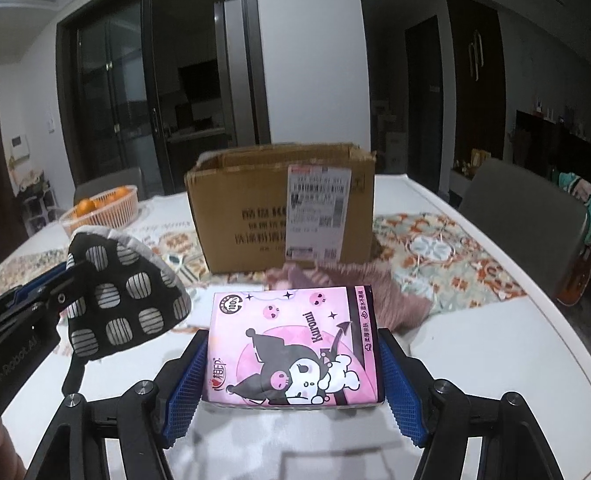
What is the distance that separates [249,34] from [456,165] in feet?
6.891

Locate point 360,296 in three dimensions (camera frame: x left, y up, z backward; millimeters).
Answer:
(-26, -22, -105)

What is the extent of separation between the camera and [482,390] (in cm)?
17.6

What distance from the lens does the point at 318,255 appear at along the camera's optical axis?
1.174ft

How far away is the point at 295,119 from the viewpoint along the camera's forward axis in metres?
1.436

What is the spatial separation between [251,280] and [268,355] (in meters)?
0.272

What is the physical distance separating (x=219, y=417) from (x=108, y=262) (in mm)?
155

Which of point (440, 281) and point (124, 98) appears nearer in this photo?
point (440, 281)

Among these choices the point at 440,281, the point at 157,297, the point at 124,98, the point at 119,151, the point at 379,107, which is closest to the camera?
the point at 157,297

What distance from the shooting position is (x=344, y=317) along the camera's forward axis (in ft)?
0.327

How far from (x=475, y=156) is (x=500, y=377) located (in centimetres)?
248.0

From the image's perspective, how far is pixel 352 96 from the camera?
1371mm

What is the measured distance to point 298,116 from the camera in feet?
4.691

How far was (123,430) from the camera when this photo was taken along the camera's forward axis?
4.5 cm

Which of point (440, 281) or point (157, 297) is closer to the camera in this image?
point (157, 297)

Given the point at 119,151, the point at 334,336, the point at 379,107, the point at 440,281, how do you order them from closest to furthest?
the point at 334,336 < the point at 440,281 < the point at 119,151 < the point at 379,107

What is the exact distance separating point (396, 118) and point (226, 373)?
393.6 centimetres

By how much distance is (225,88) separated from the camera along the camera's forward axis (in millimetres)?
1552

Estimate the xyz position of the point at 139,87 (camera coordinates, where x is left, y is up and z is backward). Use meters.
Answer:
(1.031, 1.049, -1.379)

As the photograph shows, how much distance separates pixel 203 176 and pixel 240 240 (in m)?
0.097

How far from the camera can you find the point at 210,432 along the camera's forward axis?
173mm

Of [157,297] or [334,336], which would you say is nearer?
[334,336]

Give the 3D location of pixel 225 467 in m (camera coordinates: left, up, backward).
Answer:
(0.053, -0.171, -0.144)
